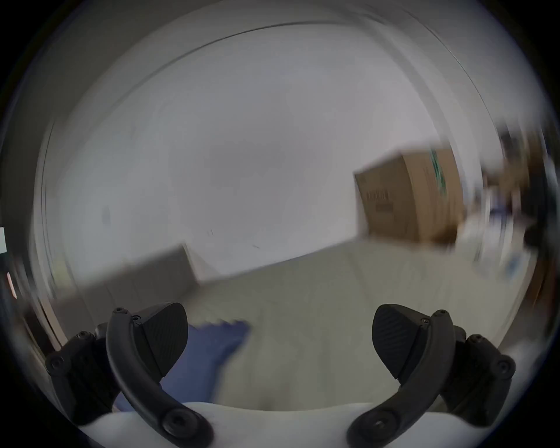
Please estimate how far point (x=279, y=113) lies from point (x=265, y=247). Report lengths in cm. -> That's roughly 110.0 cm.
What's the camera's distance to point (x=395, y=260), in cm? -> I'd say 71.9 cm.
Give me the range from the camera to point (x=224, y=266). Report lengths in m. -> It's roughly 1.294 m from the lens.
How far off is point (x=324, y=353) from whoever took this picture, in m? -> Depth: 0.333 m.
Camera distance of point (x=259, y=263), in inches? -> 51.1 in.
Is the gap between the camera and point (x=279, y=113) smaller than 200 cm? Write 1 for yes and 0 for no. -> 1
